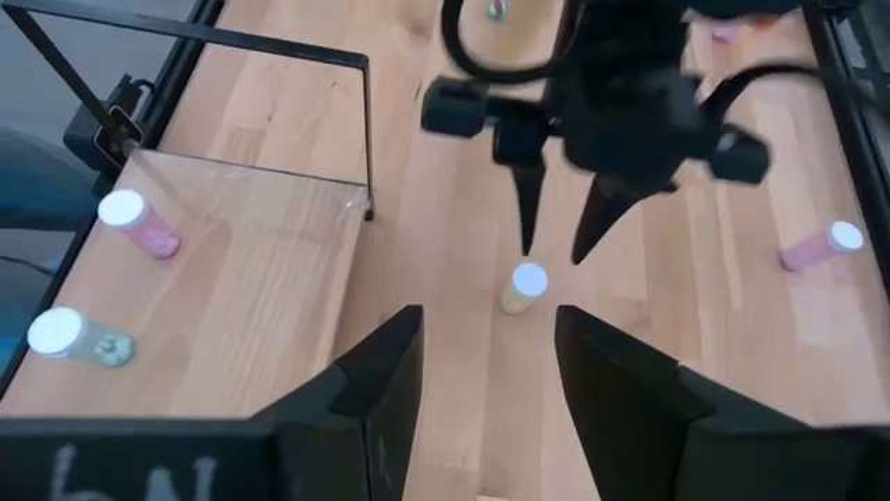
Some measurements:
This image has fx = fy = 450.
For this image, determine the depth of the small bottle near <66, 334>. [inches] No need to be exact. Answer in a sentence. The small bottle near <66, 334> sits 10in from the camera.
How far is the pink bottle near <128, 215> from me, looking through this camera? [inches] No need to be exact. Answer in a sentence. Measured from the camera, the pink bottle near <128, 215> is 11in away.
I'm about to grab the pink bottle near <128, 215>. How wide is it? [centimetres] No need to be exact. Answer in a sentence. The width across the pink bottle near <128, 215> works out to 2cm.
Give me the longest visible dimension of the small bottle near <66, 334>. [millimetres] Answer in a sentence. Judging from the image, the small bottle near <66, 334> is about 63mm long.
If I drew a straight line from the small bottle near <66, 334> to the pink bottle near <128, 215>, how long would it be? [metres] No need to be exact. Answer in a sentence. Between the small bottle near <66, 334> and the pink bottle near <128, 215>, the distance is 0.08m.
